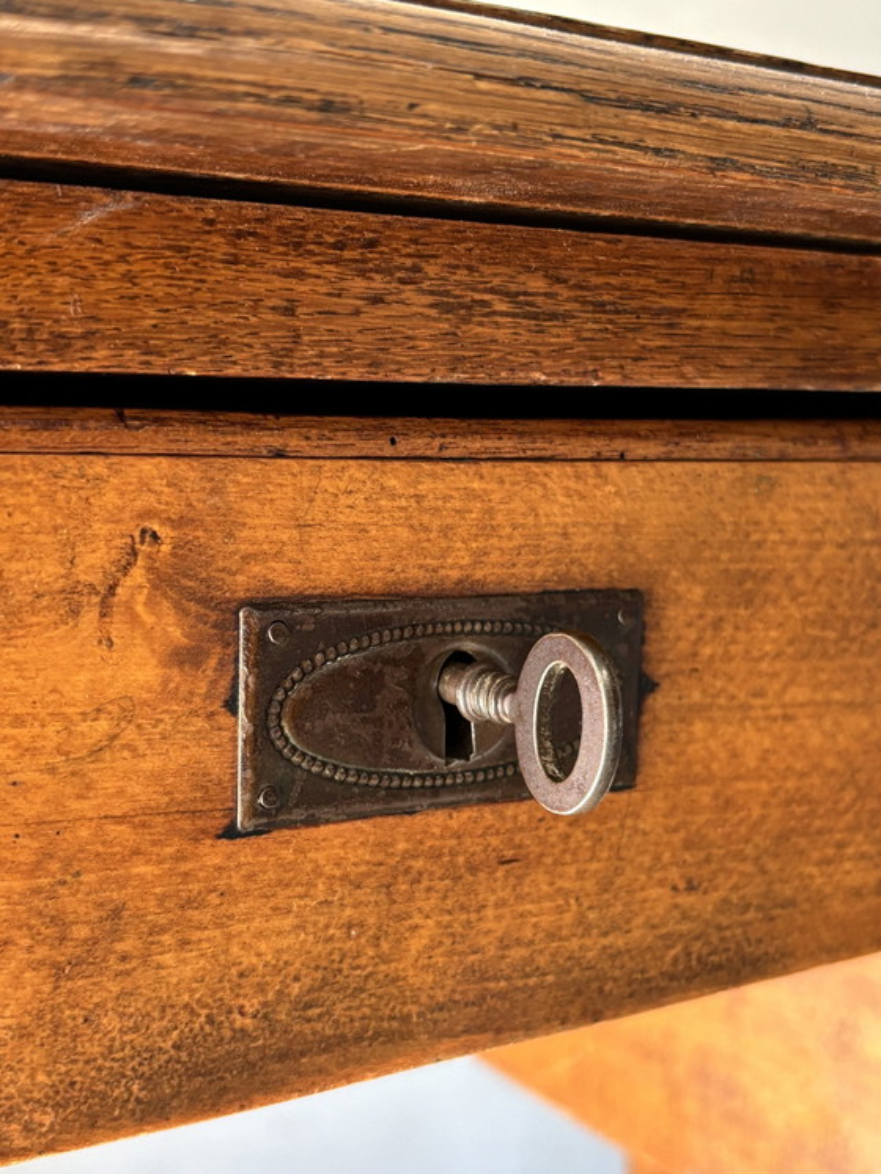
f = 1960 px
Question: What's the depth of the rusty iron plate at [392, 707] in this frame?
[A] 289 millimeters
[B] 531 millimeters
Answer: A

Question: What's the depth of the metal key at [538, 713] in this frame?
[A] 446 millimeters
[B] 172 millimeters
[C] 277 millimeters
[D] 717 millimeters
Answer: C

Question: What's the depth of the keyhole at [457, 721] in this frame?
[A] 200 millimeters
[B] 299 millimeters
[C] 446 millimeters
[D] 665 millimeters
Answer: B

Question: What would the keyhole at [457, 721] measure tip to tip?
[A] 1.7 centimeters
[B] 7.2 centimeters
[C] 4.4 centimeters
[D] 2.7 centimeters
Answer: A

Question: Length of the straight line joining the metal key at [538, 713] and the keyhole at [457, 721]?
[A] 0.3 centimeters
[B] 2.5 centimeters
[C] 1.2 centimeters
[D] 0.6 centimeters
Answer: B

